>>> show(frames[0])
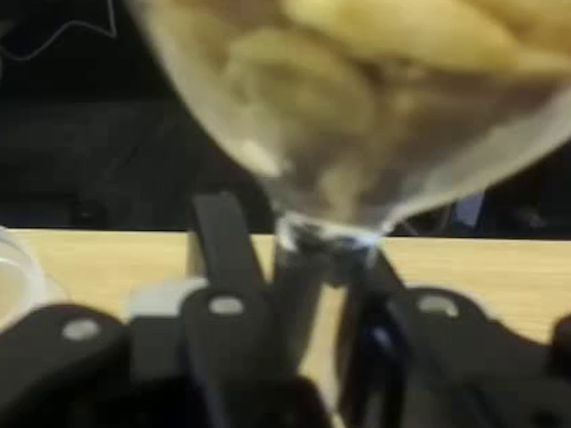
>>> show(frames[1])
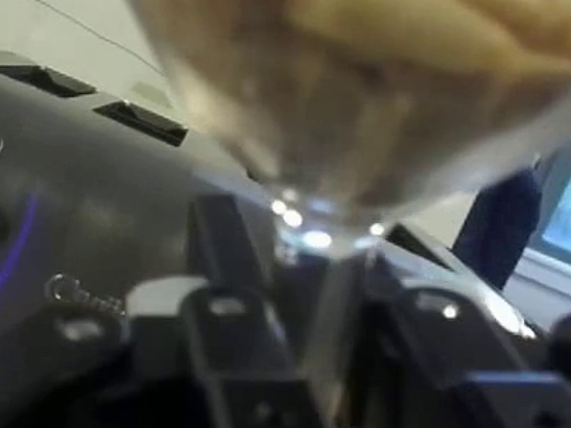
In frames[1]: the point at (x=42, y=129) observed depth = 12.9in
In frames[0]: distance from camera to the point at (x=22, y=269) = 13.5in
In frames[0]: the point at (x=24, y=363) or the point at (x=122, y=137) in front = The point at (x=24, y=363)
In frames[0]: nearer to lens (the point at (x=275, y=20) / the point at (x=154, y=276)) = The point at (x=275, y=20)
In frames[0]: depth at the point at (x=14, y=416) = 4.0in
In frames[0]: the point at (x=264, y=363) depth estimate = 4.4in
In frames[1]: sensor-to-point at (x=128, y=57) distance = 44.1in
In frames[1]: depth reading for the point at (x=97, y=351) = 4.5in
